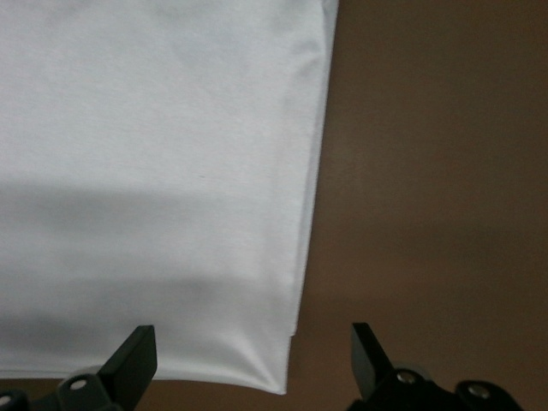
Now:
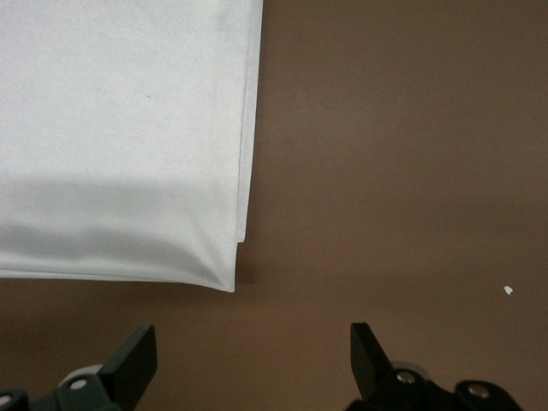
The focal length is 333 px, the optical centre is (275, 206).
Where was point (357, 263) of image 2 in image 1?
[410, 356]
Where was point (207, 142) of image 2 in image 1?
[263, 228]
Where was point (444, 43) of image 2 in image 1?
[504, 130]
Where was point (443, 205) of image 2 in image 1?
[500, 294]
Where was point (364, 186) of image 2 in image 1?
[421, 274]
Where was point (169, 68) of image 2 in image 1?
[228, 147]
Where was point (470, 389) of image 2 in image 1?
on the gripper
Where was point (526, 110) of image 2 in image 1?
out of view
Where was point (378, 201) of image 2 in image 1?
[434, 290]
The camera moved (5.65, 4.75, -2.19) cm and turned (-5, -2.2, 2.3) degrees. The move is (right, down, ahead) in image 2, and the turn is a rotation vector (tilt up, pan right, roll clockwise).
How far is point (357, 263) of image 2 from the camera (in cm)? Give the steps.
Match in image 1: (410, 356)
Lens distortion: small
Without the rotation = (410, 356) rotated by (5, 2.2, -2.3) degrees = (426, 319)
Parallax in x = 426 - 357 = 69 px
Pixels from centre = 426 - 275 = 151 px
Depth = (focal length × move right - pixels from centre × move ahead) / parallax = (333 × 5.65 - 151 × (-2.19)) / 69 = (1881.45 - (-330.69)) / 69 = 2212.14 / 69 = 32.1 cm
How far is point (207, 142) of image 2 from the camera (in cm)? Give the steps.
Match in image 1: (263, 228)
Lens distortion: small
Without the rotation = (263, 228) rotated by (5, 2.2, -2.3) degrees = (276, 199)
Parallax in x = 276 - 207 = 69 px
Pixels from centre = 276 - 275 = 1 px
Depth = (focal length × move right - pixels from centre × move ahead) / parallax = (333 × 5.65 - 1 × (-2.19)) / 69 = (1881.45 - (-2.19)) / 69 = 1883.64 / 69 = 27.3 cm
